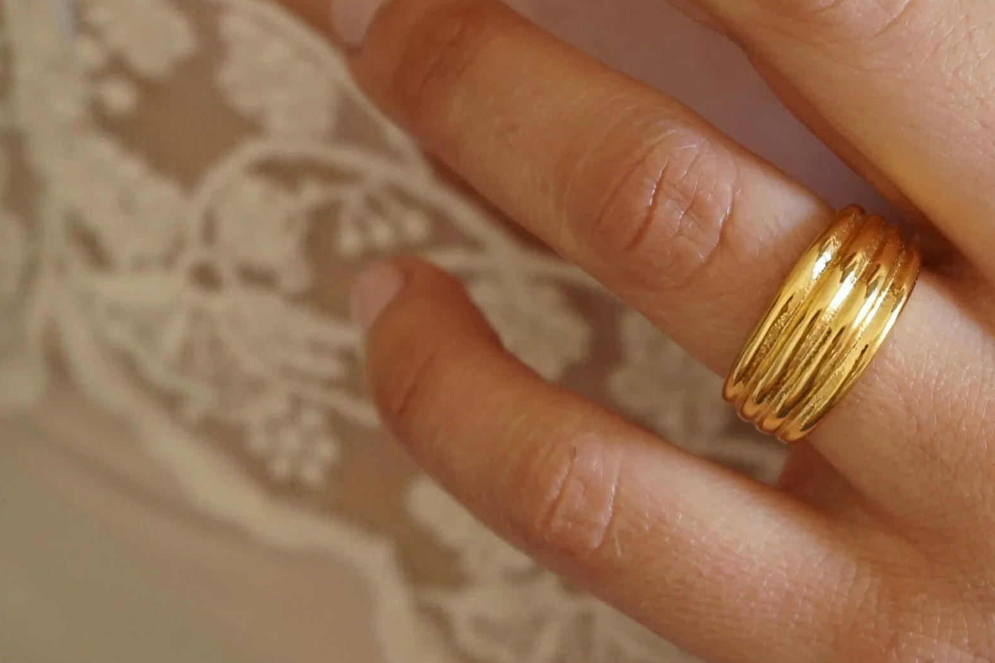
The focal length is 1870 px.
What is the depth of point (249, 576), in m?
0.186
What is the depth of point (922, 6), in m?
0.144
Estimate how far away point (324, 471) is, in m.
0.183
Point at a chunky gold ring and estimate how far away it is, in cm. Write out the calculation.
Position in the image: (823, 325)
Edge pixels: (755, 426), (890, 223)
Size in pixels = √((890 − 755)² + (426 − 223)²) = 244 px
Actual size ≈ 1.9 cm
Depth = focal length × actual size / size in pixels = 1870 × 1.9 / 244 = 14.6 cm
